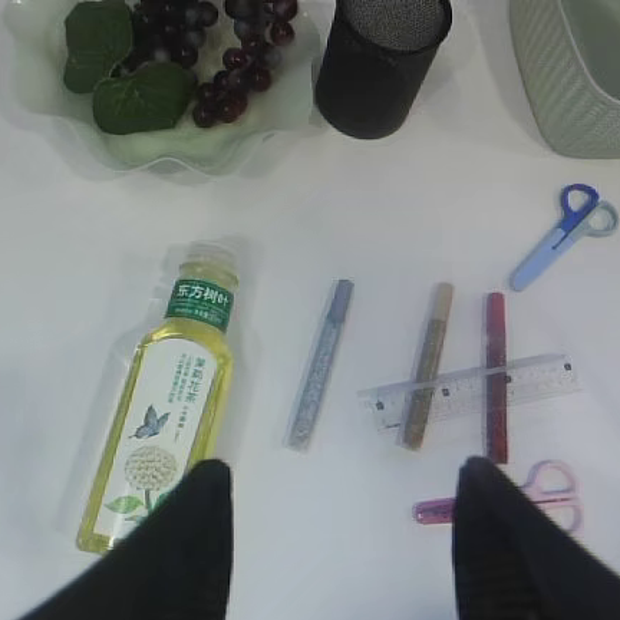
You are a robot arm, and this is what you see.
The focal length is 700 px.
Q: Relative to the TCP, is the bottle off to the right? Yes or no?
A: No
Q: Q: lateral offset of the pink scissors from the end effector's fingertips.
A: 15.2 cm right, roughly.
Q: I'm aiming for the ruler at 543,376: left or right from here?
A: That's right.
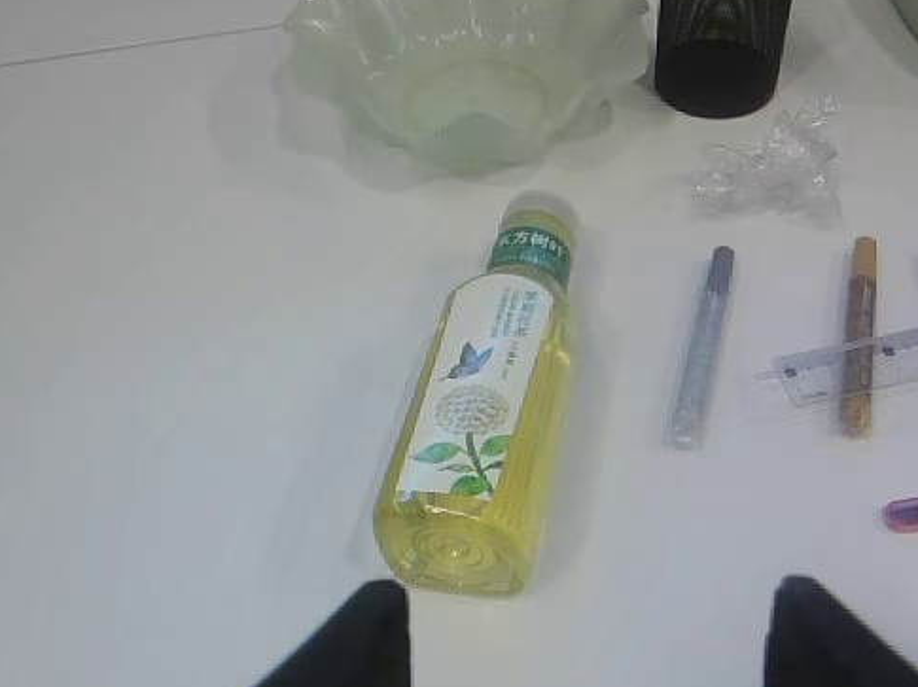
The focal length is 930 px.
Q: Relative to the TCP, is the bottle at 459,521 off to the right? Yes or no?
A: No
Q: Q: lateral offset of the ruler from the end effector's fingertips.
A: 16.1 cm right, roughly.
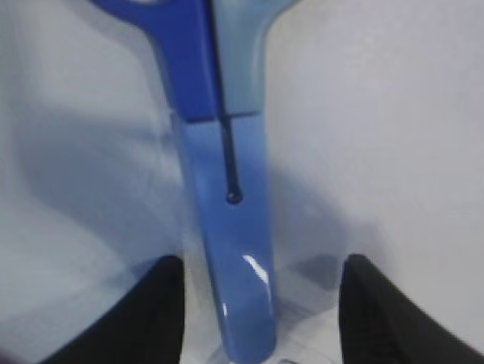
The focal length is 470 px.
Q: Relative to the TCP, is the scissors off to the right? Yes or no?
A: No
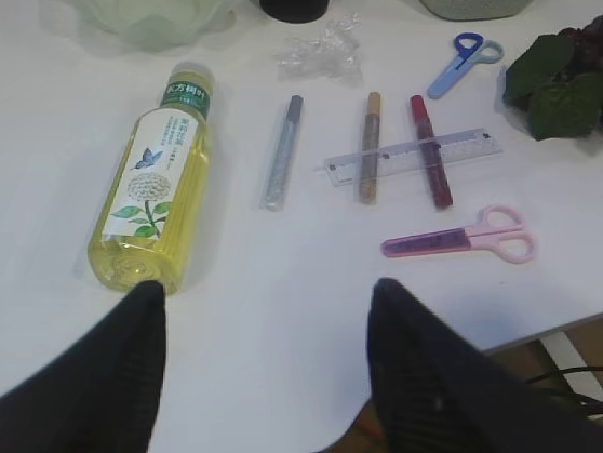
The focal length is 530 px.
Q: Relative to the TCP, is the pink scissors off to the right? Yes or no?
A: Yes
